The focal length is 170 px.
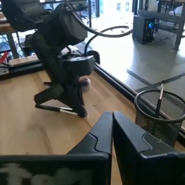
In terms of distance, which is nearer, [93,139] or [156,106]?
[93,139]

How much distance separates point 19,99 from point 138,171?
0.486 metres

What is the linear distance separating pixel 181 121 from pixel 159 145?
0.220 metres

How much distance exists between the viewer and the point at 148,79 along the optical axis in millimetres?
2180

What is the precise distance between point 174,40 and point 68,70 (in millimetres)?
3519

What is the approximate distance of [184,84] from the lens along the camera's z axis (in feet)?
6.681

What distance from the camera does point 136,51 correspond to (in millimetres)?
3013

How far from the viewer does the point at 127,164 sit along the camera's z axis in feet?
0.238

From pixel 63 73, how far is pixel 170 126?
0.759 feet

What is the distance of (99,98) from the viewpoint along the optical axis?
1.546 feet

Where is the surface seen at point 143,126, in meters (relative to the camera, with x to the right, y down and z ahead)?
(0.087, 0.058, 0.285)

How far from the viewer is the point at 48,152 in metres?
0.332

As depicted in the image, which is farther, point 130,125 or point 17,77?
point 17,77

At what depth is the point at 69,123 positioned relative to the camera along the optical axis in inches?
15.68

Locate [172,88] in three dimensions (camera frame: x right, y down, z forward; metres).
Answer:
(0.964, -0.047, 1.975)

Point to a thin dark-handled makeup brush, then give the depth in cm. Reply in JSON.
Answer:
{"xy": [56, 108], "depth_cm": 43.5}

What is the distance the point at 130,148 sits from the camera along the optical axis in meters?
0.068

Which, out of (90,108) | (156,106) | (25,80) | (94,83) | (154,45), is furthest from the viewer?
(154,45)
